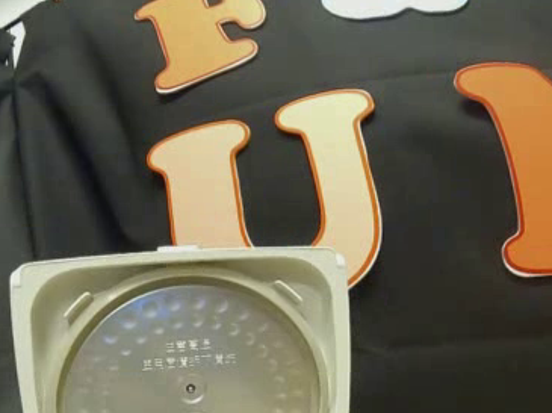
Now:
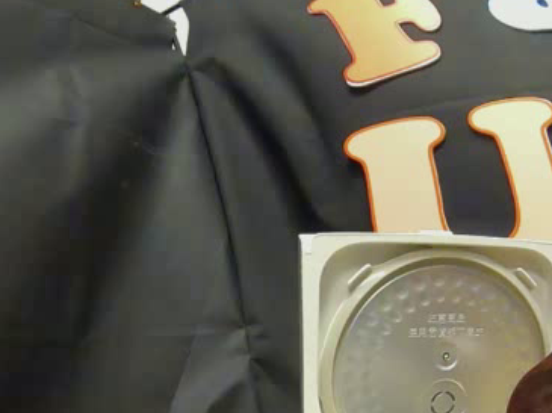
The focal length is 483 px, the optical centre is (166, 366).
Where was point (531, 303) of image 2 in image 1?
[296, 319]
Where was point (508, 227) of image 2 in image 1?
[313, 231]
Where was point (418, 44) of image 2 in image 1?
[235, 43]
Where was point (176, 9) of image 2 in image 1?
[15, 24]
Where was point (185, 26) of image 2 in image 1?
[21, 41]
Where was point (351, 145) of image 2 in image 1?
[154, 156]
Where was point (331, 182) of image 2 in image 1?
[137, 196]
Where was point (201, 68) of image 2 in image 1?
[26, 84]
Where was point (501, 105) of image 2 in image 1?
[312, 100]
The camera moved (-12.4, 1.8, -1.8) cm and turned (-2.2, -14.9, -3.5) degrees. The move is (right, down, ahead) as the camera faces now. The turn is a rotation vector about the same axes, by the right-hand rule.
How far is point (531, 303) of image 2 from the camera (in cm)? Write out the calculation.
Match in image 1: (296, 319)
Lens distortion: too large to triangulate
Estimated depth: about 31.7 cm
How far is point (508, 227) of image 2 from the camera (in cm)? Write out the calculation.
Match in image 1: (313, 231)
Lens distortion: too large to triangulate
Estimated depth: about 50.9 cm
